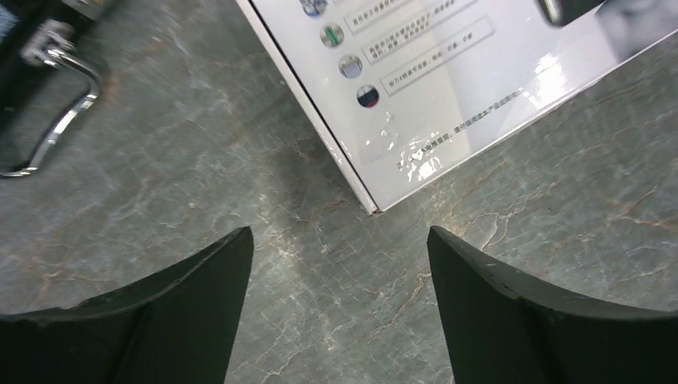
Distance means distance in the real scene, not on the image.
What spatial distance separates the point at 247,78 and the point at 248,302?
0.17 metres

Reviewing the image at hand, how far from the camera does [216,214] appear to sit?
10.43 inches

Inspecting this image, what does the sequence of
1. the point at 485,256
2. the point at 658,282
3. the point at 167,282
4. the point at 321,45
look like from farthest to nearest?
1. the point at 658,282
2. the point at 321,45
3. the point at 485,256
4. the point at 167,282

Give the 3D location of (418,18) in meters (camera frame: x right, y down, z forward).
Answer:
(0.043, -0.101, 0.199)

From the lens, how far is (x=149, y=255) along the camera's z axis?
265 millimetres

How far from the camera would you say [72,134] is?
254 mm

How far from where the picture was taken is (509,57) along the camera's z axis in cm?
20.3

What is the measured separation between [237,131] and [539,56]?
0.21 meters

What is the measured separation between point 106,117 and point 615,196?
402mm

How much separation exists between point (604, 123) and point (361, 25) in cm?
21.5

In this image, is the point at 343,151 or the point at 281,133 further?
the point at 281,133

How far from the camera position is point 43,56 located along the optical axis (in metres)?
0.22

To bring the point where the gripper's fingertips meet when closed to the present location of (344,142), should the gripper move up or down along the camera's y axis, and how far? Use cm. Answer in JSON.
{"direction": "up", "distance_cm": 4.8}

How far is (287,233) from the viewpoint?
0.881 ft

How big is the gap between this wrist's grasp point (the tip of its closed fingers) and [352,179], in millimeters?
61

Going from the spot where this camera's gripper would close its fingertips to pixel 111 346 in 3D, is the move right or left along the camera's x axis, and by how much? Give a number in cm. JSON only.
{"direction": "left", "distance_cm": 3.8}

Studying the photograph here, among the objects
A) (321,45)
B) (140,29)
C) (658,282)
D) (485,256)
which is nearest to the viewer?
(485,256)

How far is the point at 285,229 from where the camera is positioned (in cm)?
26.8

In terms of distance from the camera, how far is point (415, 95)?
0.20 m

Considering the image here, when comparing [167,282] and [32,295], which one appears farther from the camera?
[32,295]

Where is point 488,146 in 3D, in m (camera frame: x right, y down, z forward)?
(0.085, -0.028, 0.206)

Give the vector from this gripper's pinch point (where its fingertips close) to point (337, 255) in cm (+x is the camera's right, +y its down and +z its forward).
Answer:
(-0.3, 3.0, 12.3)

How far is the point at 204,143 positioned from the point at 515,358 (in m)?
0.24

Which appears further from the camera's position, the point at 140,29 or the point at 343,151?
the point at 140,29

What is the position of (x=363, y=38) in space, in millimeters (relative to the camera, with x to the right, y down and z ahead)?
(11, -89, 198)

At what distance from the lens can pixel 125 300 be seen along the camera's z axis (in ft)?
0.25

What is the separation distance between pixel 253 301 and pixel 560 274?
0.25 meters
